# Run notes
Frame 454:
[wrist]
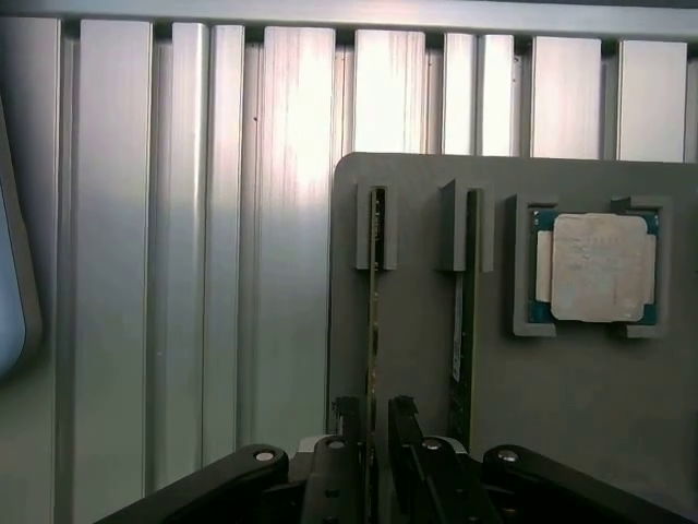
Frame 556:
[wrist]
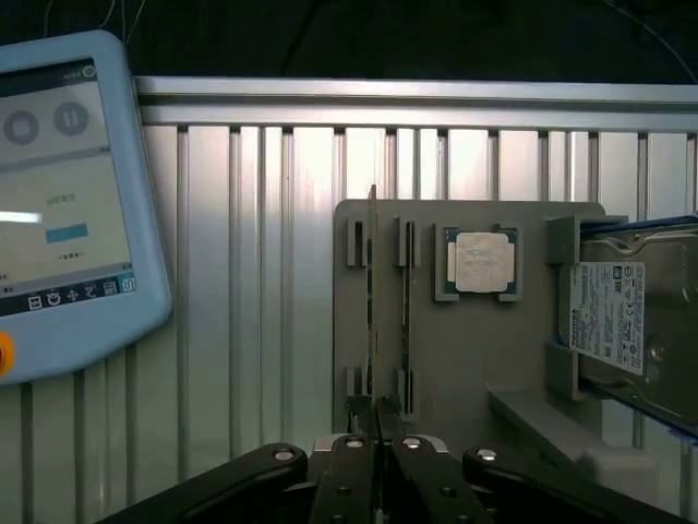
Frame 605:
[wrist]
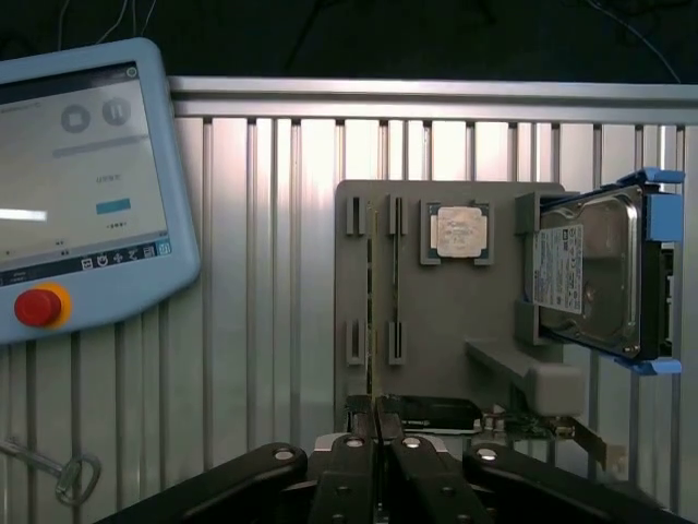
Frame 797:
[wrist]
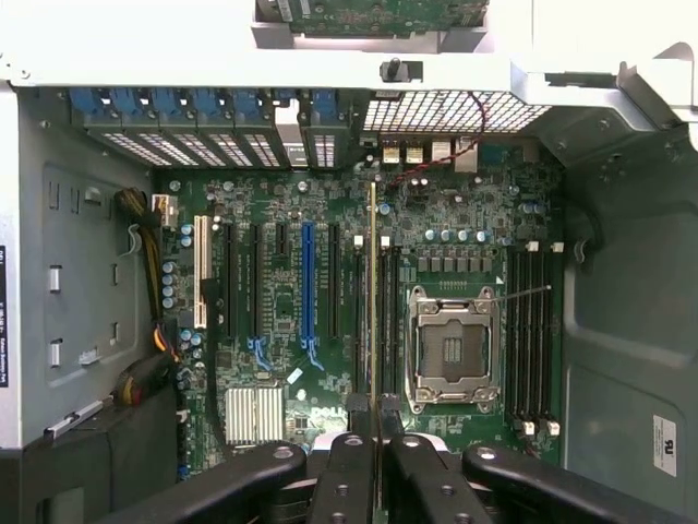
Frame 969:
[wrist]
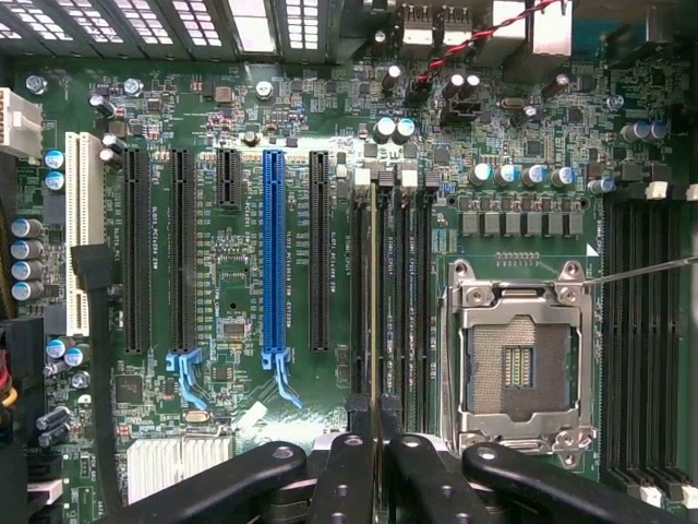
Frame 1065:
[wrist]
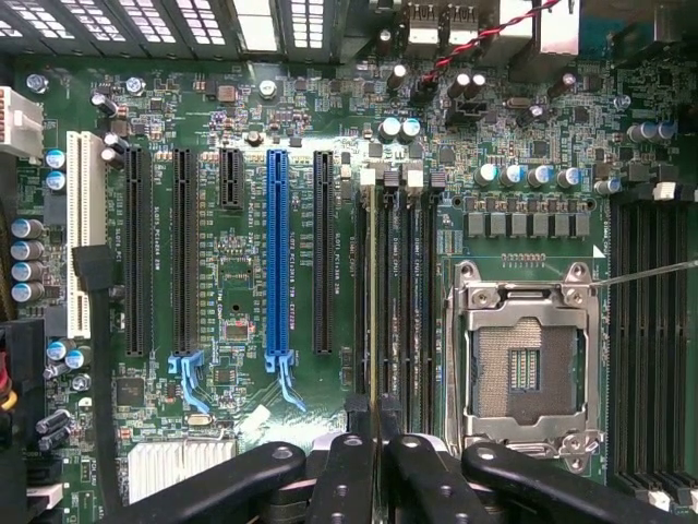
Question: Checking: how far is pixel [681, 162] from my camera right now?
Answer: Approximately 21.1 centimeters.

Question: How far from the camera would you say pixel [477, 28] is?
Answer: Depth: 18.7 centimeters.

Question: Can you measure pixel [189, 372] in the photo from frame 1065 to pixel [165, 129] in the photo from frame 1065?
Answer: Best guess: 10.8 centimeters.

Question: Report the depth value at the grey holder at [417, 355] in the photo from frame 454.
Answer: Roughly 18.2 centimeters.

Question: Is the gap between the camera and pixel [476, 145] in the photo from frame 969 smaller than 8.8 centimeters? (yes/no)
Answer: no

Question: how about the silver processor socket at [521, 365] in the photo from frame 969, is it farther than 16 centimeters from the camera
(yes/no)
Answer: yes

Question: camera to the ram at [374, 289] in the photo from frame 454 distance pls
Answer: About 17.3 centimeters from the camera.

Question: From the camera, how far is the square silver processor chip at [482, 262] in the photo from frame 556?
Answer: The camera is 31.1 centimeters from the square silver processor chip at [482, 262] in the photo from frame 556.

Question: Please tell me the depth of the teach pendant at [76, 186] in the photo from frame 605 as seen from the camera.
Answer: Depth: 35.3 centimeters.

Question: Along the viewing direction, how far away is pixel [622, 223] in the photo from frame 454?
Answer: 17.0 centimeters or so.

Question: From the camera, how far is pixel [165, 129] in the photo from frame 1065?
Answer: Maybe 19.2 centimeters.

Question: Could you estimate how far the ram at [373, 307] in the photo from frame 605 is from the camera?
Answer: Approximately 37.8 centimeters.

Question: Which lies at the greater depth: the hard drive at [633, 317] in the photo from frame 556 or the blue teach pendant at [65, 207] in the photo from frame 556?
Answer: It's the blue teach pendant.

